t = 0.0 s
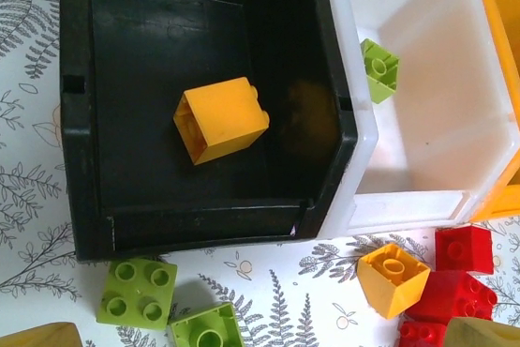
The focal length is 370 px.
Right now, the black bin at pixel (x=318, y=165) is 10.4 cm from the gripper tips.
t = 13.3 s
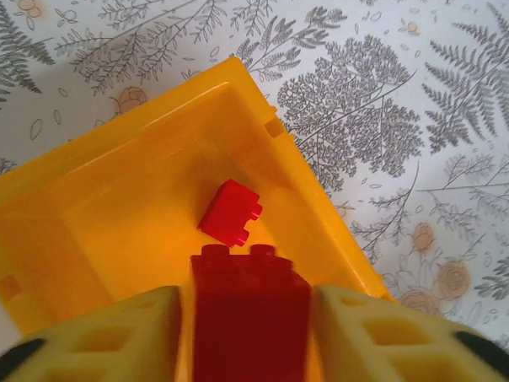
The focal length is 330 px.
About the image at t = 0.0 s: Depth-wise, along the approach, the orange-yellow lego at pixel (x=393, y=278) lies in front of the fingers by 11.5 cm.
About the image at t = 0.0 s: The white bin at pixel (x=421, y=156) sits 22.3 cm from the gripper's fingertips.
